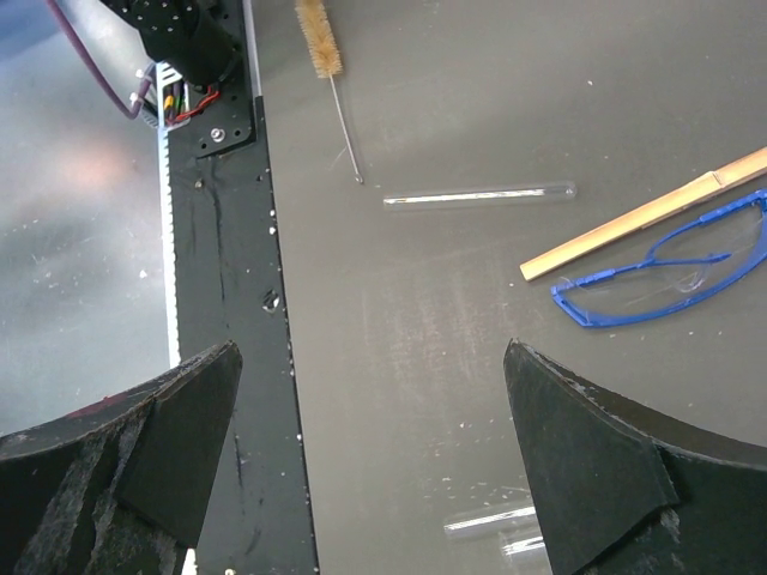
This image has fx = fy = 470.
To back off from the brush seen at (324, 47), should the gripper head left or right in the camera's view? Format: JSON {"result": "right"}
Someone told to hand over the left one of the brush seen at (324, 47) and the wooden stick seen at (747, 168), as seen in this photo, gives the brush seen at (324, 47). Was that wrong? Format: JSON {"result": "no"}
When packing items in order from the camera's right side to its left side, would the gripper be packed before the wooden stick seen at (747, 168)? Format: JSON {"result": "no"}
